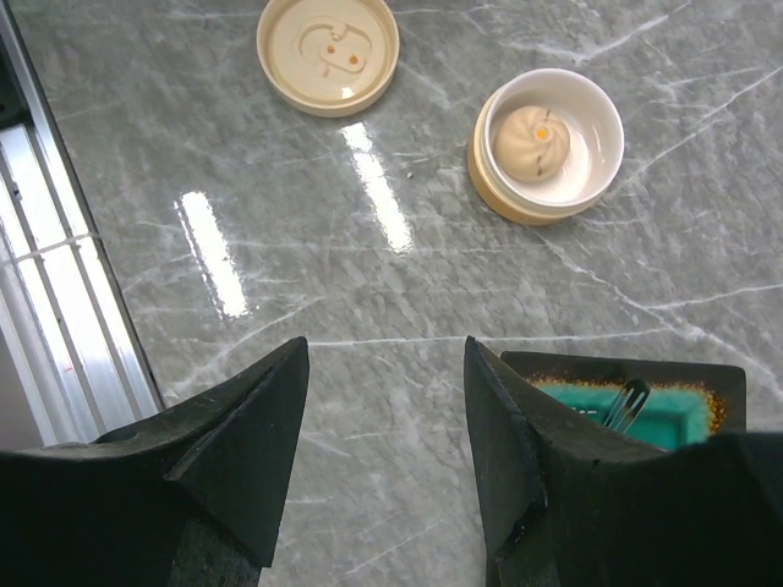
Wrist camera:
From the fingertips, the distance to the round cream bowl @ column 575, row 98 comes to 0.32 m.
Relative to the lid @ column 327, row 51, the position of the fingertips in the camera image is lower.
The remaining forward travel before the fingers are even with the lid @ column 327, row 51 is 0.33 m.
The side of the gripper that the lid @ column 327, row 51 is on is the left.
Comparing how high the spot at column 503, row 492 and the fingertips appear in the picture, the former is lower.
